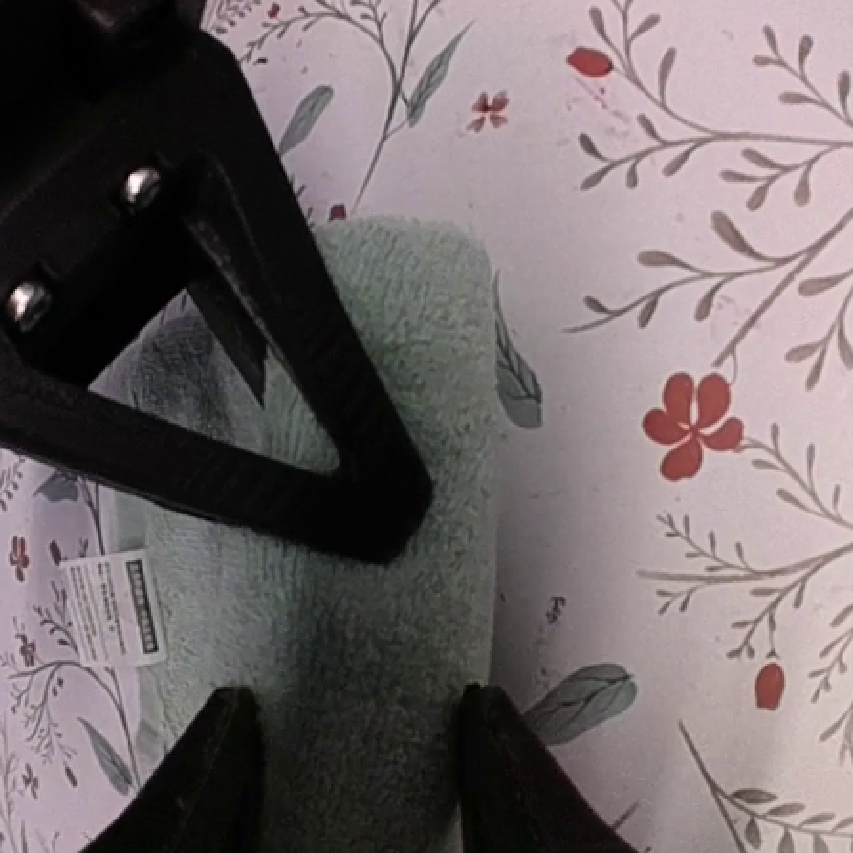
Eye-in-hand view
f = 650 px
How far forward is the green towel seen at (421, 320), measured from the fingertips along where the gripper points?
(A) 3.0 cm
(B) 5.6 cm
(A)
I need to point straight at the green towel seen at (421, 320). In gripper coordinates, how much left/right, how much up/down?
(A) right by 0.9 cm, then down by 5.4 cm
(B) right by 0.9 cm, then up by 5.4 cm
(B)
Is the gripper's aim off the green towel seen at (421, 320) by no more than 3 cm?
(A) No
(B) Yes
(A)
